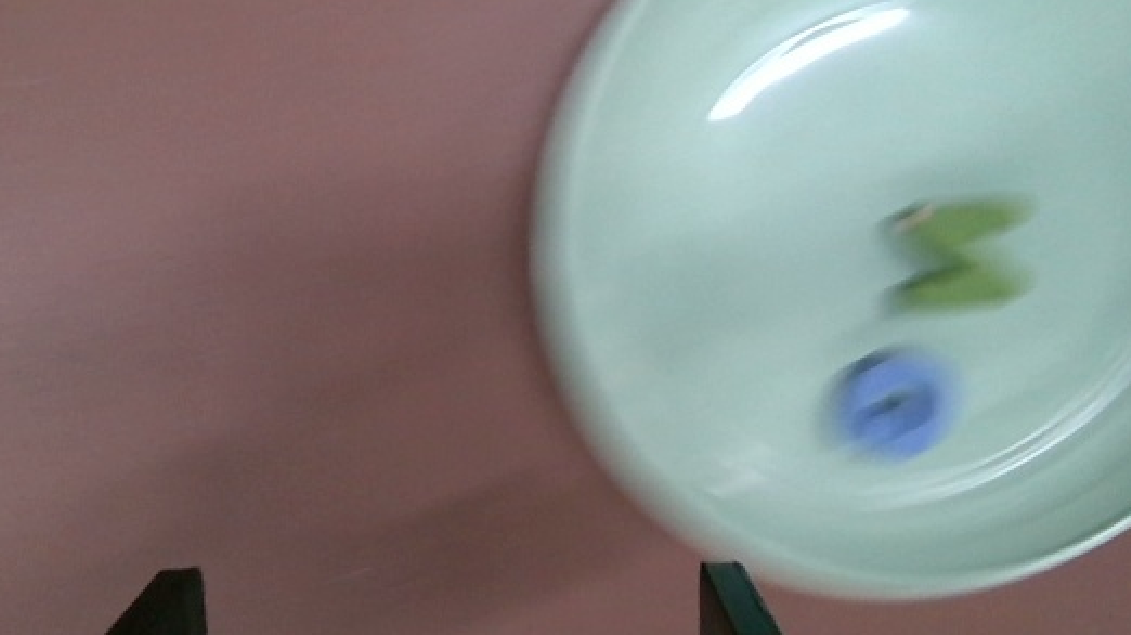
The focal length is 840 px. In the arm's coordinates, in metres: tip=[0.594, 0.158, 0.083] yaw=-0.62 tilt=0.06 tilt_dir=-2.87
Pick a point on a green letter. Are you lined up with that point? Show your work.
Green letter: pixel (956, 254)
Spot straight below the gripper: (479, 427)
Offset right in the picture ~ 0.134 m
Offset up in the picture ~ 0.051 m
Picture right, in the arm's axes = (cos(yaw), sin(yaw)) = (cos(-0.62), sin(-0.62)) = (0.814, -0.581)
Picture up, in the arm's axes = (-sin(yaw), cos(yaw)) = (0.581, 0.814)
Move = offset right * picture right + offset up * picture up = 0.134 * (0.814, -0.581) + 0.051 * (0.581, 0.814) = (0.139, -0.036) m
Target = tip + move = (0.594, 0.158) + (0.139, -0.036) = (0.733, 0.122) m
Distance to move = sqrt(0.139**2 + (-0.036)**2) = 0.144 m
Lined up (within 0.02 m)? 0.144 >= 0.02, so no
